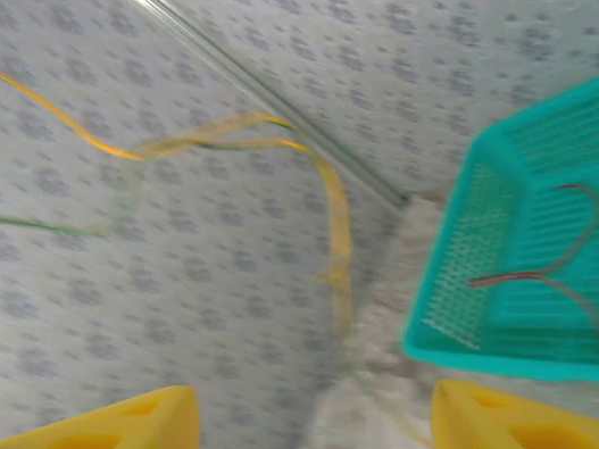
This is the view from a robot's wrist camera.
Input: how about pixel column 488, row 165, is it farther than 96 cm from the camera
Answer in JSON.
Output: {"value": false}
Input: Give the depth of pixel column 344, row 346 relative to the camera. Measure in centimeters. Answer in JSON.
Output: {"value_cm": 79.5}
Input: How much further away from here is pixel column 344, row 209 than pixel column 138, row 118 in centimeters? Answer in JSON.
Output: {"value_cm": 16.4}
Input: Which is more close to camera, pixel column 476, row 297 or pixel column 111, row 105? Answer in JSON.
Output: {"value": "pixel column 476, row 297"}
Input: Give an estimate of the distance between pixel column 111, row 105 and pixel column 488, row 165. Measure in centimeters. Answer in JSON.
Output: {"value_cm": 59.3}
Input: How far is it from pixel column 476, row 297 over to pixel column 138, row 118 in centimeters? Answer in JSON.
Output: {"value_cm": 59.5}
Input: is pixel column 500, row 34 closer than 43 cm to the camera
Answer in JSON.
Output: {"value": false}
